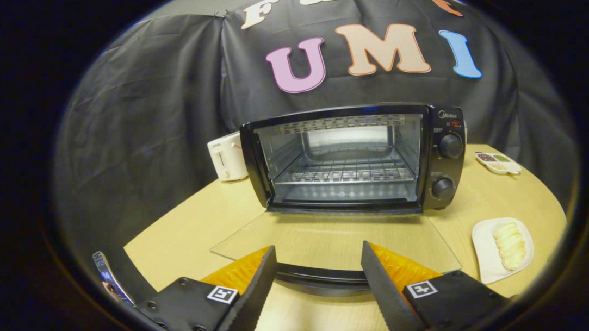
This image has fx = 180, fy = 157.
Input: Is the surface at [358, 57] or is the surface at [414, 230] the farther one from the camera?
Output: surface at [358, 57]
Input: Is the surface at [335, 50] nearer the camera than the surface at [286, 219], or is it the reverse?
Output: surface at [286, 219]
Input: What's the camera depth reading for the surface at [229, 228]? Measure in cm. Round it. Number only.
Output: 32
